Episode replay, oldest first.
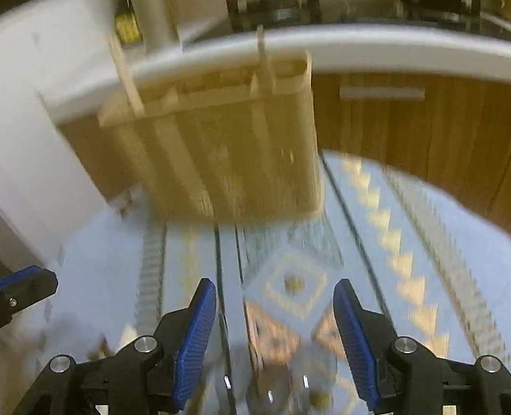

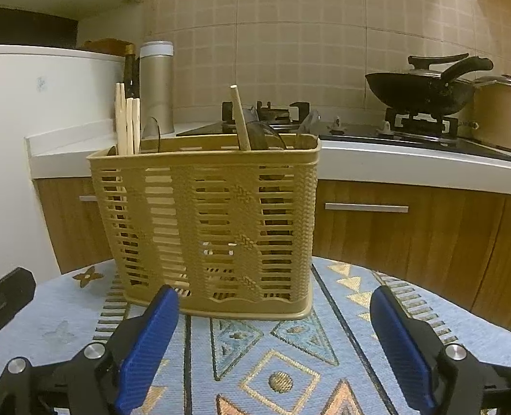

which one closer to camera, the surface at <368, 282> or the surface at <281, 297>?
the surface at <281, 297>
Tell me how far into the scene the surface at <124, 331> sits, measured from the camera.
~0.082 m
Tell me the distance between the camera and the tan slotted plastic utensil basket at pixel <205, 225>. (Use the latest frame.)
~0.220 m
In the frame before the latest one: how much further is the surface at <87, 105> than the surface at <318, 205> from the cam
~0.236 m
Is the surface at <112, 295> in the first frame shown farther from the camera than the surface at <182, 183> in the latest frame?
yes
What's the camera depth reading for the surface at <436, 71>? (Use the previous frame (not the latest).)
~0.366 m
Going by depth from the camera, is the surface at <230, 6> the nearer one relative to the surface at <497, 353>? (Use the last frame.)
no
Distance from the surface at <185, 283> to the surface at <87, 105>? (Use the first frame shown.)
~0.475 m
